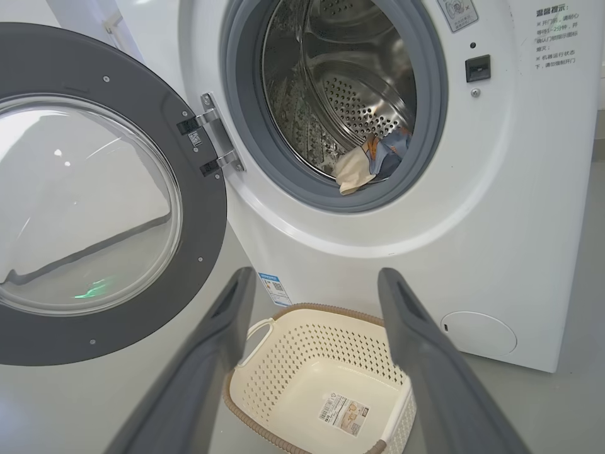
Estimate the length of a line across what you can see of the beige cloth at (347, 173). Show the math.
Real size ≈ 6.4 cm
Edges: (336, 181), (368, 161)
Size in pixels = √((368 - 336)² + (181 - 161)²) = 38 px
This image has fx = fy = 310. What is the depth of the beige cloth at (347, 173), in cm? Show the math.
Distance from the camera = focal length · real size / size in pixels = 310 · 6.4 / 38 = 52.2 cm
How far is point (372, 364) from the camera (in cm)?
51.9
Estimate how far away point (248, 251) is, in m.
0.662
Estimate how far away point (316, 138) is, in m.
0.613
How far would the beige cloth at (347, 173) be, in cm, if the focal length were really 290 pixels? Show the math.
Distance from the camera = focal length · real size / size in pixels = 290 · 6.4 / 38 = 48.8 cm
